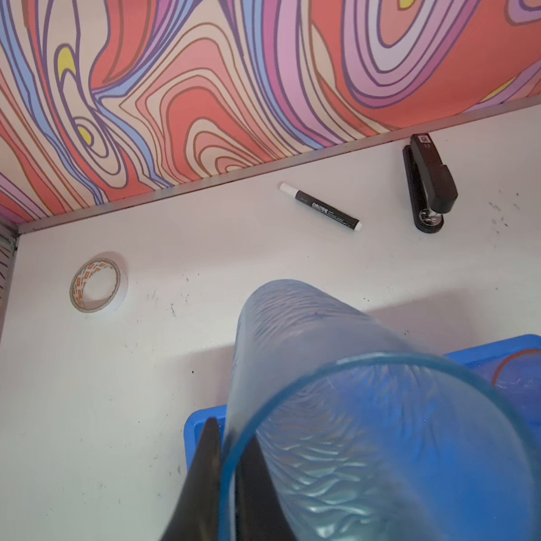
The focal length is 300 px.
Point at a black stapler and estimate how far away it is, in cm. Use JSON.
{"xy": [433, 190], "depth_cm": 40.9}
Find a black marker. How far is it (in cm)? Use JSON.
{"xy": [300, 196], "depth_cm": 49.7}
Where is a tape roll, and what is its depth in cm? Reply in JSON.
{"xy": [99, 284], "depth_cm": 52.1}
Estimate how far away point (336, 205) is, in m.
0.494
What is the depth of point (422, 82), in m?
0.484
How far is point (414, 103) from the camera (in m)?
0.513
